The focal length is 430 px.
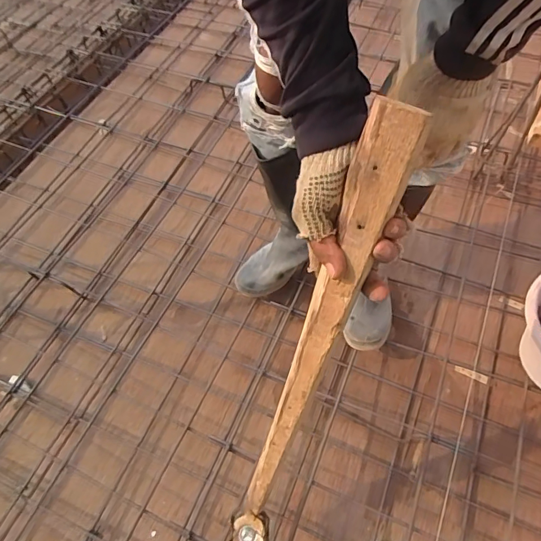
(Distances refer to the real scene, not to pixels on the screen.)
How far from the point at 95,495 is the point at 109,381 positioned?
22.4 centimetres

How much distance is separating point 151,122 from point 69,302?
694mm

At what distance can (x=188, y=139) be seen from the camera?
1383 millimetres

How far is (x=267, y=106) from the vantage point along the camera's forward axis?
2.074ft

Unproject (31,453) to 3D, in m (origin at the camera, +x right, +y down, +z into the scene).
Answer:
(-0.503, 0.386, 0.897)

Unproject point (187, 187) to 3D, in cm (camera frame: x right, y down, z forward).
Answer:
(-24.4, -24.2, 124.5)

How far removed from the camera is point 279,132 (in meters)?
0.669

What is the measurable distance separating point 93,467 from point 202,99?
3.844 feet

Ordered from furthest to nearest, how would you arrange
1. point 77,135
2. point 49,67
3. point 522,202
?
1. point 49,67
2. point 77,135
3. point 522,202

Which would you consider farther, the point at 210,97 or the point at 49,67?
the point at 49,67

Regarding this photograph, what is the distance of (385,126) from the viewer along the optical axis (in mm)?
313

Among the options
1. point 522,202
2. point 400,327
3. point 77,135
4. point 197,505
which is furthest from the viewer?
point 77,135

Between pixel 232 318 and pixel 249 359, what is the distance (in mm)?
113

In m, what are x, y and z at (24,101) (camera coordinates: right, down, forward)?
(-0.895, -0.616, 1.550)

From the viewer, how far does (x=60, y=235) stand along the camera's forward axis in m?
1.192

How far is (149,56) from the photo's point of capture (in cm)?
168.4

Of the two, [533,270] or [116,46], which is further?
[116,46]

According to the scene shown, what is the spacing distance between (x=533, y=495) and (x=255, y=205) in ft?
2.979

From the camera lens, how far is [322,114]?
378 millimetres

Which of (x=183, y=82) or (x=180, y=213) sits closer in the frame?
(x=180, y=213)

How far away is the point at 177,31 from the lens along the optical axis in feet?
5.805

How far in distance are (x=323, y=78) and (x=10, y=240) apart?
1143 mm

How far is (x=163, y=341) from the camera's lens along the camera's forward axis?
39.53 inches
